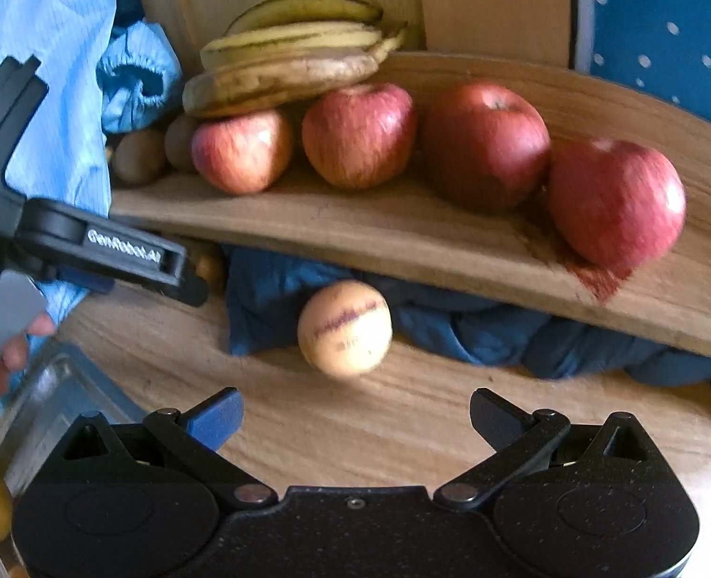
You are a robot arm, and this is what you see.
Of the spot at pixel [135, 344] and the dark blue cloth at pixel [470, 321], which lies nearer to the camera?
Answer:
the dark blue cloth at pixel [470, 321]
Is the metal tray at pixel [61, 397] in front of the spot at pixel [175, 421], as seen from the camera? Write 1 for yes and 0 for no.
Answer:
0
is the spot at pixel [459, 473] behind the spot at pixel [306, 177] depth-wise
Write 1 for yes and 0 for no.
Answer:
0
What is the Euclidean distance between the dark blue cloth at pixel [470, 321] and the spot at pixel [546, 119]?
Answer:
12.2 centimeters
